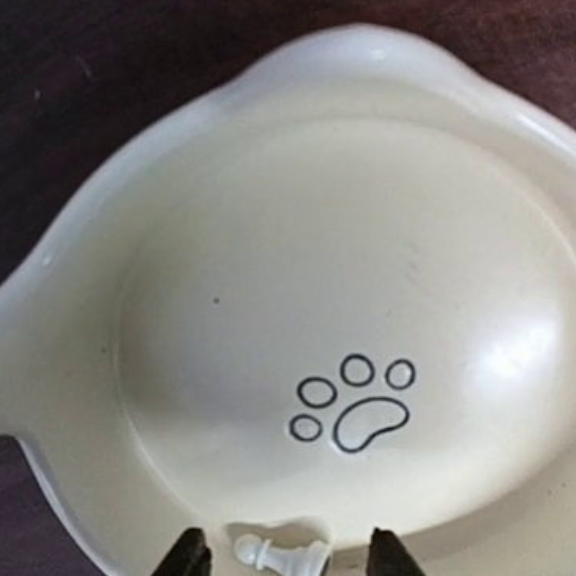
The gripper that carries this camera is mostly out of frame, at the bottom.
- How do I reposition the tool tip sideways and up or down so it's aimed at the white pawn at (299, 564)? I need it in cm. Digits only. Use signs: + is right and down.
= +0.2, +2.6
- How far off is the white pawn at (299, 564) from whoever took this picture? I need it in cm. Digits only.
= 11.8
